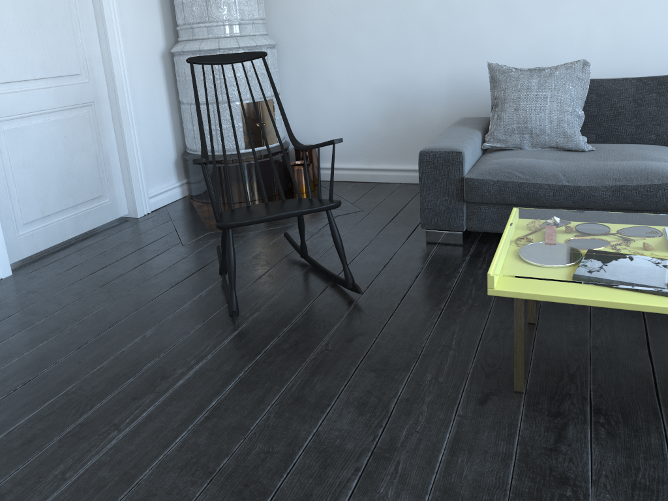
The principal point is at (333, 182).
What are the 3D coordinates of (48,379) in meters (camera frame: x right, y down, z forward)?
(-0.96, 0.67, 1.93)

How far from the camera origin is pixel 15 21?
297 centimetres

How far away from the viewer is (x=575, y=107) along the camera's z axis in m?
2.98

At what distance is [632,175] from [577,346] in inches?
37.5

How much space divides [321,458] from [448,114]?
2756 mm

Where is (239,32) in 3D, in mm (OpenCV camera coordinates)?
(-613, -973, 3733)

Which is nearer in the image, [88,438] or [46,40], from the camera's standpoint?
[88,438]

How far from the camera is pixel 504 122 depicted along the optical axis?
303 cm

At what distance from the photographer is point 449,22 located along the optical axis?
12.1 feet

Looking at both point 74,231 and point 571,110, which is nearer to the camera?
point 571,110

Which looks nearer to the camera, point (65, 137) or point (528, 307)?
point (528, 307)

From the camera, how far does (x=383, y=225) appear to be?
3225mm

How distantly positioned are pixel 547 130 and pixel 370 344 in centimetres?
158

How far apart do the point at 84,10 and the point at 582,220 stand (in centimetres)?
1011

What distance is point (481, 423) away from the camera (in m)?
1.56

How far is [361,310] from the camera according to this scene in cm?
225

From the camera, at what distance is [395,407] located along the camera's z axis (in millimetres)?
1653

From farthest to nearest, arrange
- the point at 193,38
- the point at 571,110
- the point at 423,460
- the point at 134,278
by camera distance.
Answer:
the point at 193,38 → the point at 571,110 → the point at 134,278 → the point at 423,460

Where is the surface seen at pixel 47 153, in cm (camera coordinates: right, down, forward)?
(-158, -16, 317)

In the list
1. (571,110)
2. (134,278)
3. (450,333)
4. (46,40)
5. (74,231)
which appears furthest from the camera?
(74,231)

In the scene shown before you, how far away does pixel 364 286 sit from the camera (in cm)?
246

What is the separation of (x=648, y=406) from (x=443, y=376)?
56 centimetres

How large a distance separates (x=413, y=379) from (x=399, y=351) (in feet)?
0.55
